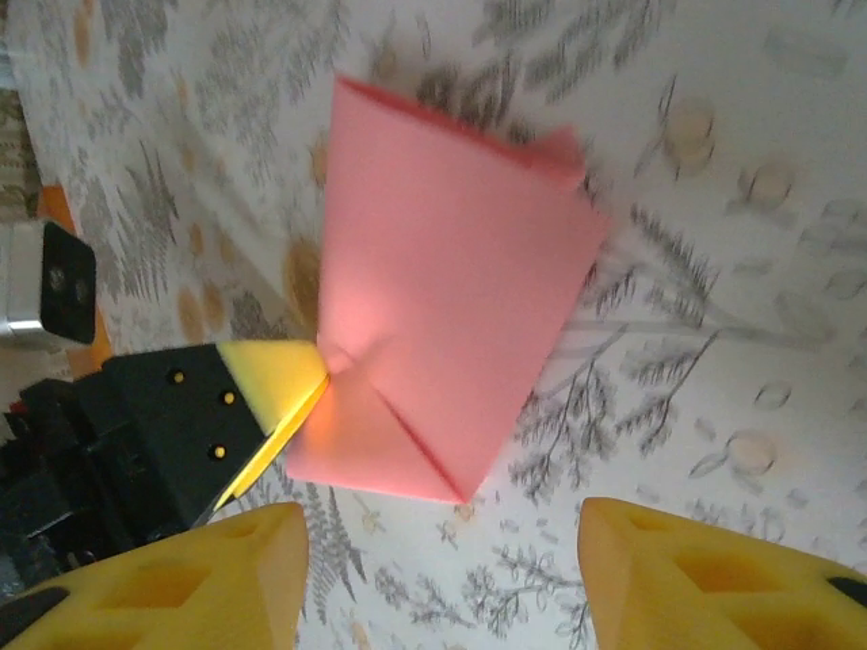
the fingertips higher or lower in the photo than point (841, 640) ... Higher
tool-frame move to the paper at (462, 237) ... Right by 0.7 centimeters / up by 3.0 centimeters / forward by 7.8 centimeters
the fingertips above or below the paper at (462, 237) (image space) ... Below
